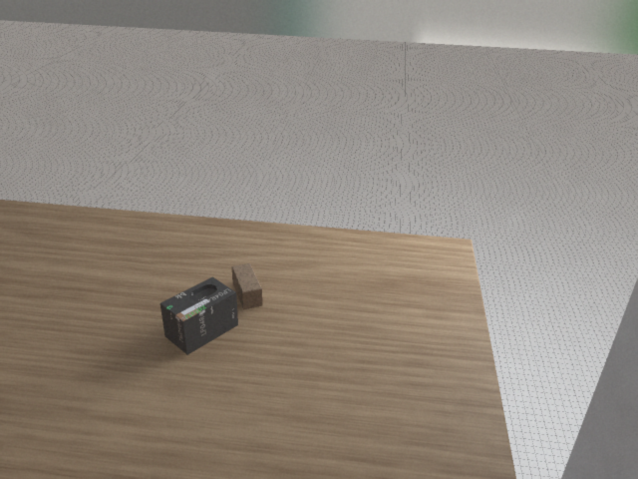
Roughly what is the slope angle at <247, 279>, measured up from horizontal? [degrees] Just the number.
0
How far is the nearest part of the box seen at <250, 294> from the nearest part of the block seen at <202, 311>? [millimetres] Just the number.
19
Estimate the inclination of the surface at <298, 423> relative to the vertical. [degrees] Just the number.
90
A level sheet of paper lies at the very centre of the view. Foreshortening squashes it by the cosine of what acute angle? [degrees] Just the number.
58
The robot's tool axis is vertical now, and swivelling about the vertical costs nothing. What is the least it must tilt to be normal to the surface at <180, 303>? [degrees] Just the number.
0
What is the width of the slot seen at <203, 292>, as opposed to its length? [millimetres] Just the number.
17
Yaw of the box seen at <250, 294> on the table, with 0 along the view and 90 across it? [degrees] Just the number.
21
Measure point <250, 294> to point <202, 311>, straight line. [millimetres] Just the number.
72
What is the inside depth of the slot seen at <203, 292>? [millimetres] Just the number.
5
